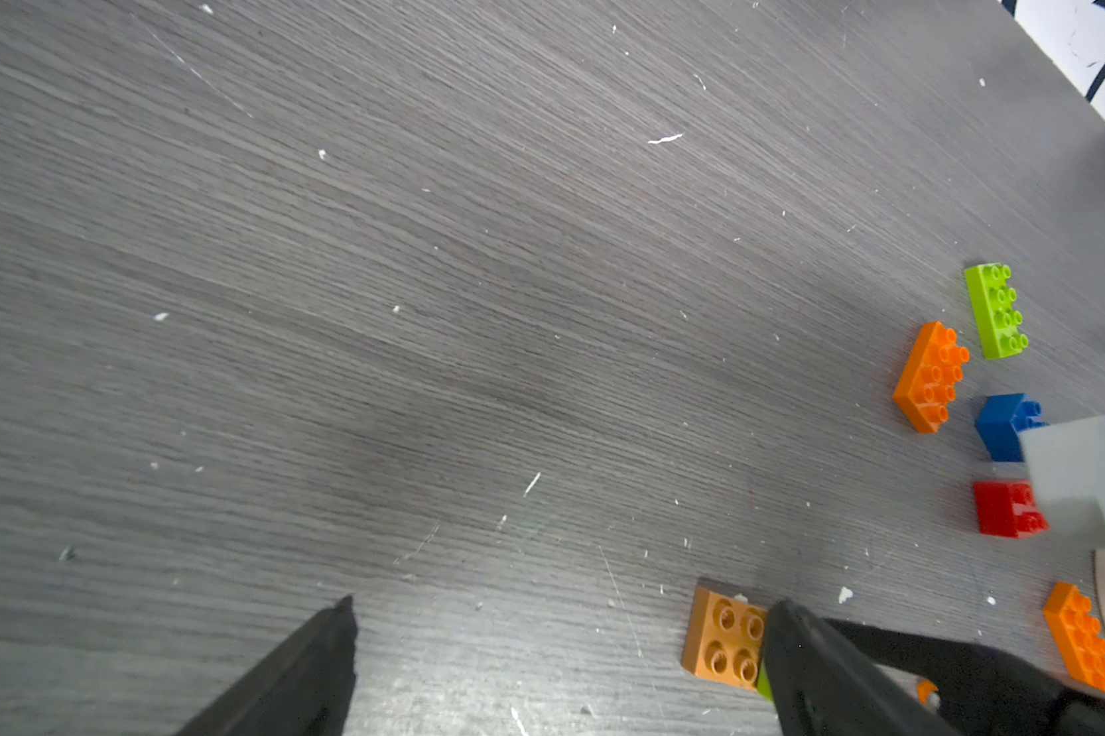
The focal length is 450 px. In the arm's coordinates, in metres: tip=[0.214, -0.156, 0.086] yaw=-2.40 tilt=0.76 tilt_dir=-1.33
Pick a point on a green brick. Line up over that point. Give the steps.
Green brick: pixel (1003, 341)
Where the gripper would land: (467, 567)
Gap right in the image ~ 0.376 m
Gap up in the image ~ 0.114 m
Image right, in the arm's axes = (cos(yaw), sin(yaw)) = (cos(-2.40), sin(-2.40)) = (-0.737, -0.675)
Image up, in the arm's axes = (-sin(yaw), cos(yaw)) = (0.675, -0.737)
Move = gap right * image right + gap up * image up = 0.376 * (-0.737, -0.675) + 0.114 * (0.675, -0.737) = (-0.200, -0.338) m
New position = tip + move = (0.214, -0.156) + (-0.200, -0.338) = (0.014, -0.494) m
Distance to move = sqrt((-0.200)**2 + (-0.338)**2) = 0.393 m
Lined up to begin with (within 0.02 m)? 0.393 >= 0.02, so no
